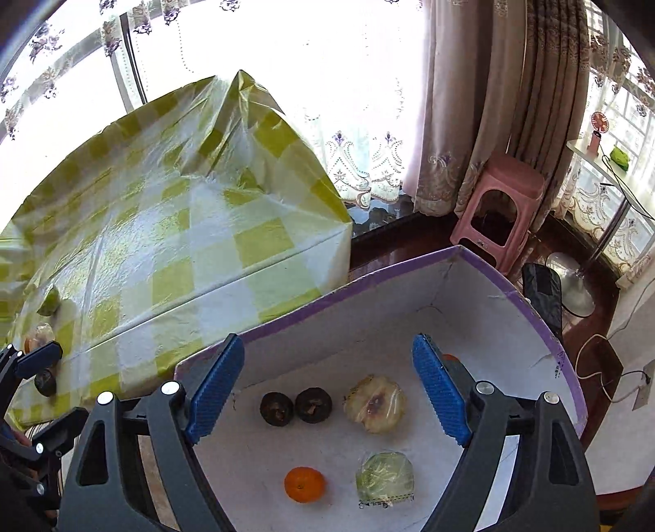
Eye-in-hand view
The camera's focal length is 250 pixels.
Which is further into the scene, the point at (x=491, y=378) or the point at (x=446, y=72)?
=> point at (x=446, y=72)
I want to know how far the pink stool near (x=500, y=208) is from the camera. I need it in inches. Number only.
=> 43.5
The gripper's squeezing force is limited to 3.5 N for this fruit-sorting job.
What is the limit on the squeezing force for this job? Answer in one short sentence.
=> The squeezing force is limited to 3.5 N.
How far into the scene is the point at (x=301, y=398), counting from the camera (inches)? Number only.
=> 9.5
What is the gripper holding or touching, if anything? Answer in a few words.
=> Nothing, the jaws are empty
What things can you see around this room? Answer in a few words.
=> Fruit, white box, checked tablecloth, stool, curtains, small round table
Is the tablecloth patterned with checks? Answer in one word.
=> Yes
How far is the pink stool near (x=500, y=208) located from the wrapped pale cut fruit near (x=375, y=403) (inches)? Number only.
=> 52.2
